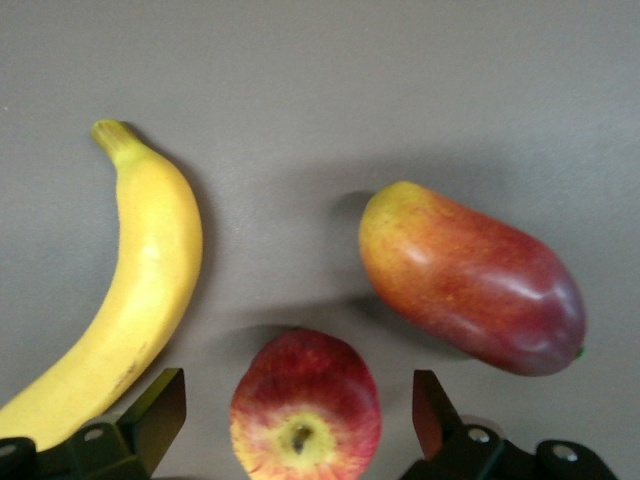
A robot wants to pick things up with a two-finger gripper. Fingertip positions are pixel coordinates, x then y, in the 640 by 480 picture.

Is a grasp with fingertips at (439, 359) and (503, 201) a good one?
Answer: Yes

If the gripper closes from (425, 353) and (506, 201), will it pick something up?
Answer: Yes

